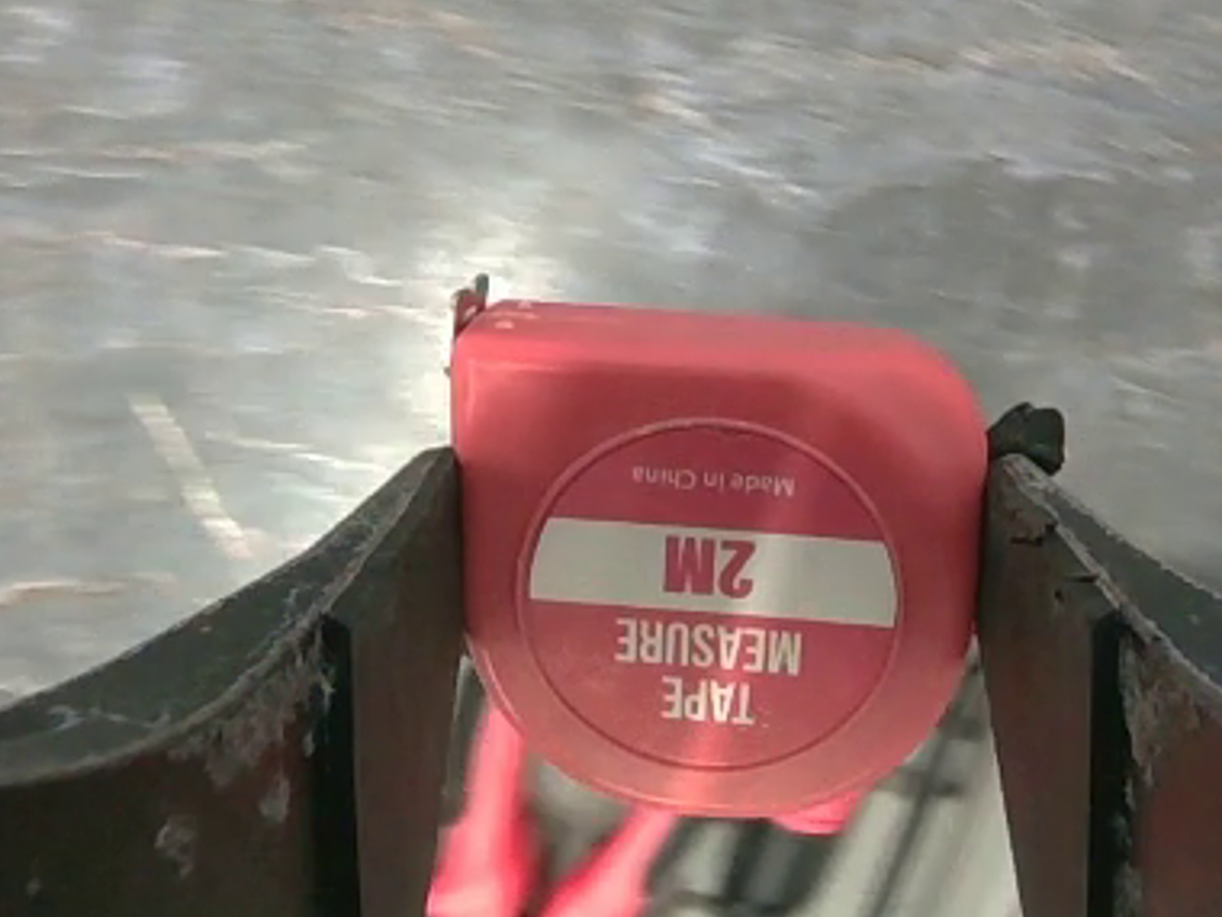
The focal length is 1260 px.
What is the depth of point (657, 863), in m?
0.26
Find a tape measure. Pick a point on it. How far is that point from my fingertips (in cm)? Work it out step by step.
Where the fingertips would meet: at (722, 482), depth ~ 14.9 cm
Tape measure: at (721, 513), depth ~ 13.5 cm
Ahead = object depth - fingertip depth = 13.5 - 14.9 = -1.4 cm
Right of the fingertips ~ 0.0 cm
Down from the fingertips ~ 0.2 cm
Straight-line distance = sqrt(ahead**2 + right**2 + down**2) = sqrt((-1.4)**2 + 0.0**2 + 0.2**2) = 1.4 cm
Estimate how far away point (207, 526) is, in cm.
27.8
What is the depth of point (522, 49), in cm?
26.6
